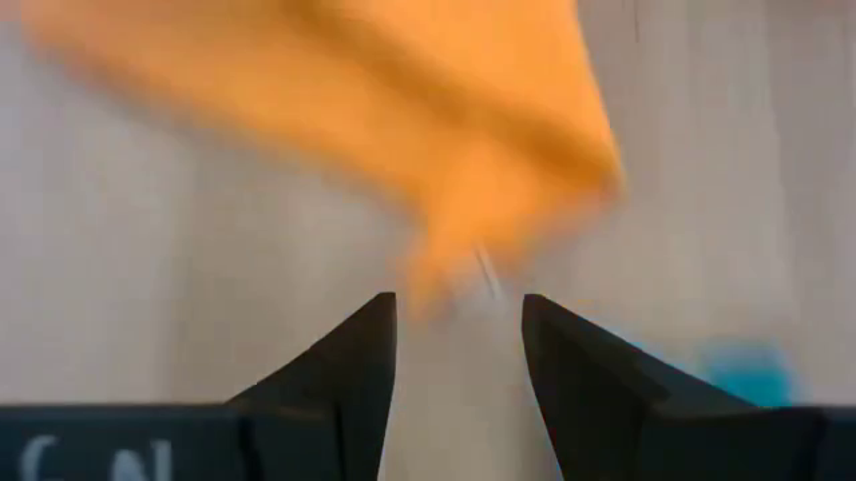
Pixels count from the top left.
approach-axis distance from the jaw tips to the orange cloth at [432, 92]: 11.1 cm.
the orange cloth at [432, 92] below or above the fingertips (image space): Above.
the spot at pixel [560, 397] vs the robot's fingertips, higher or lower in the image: Lower.
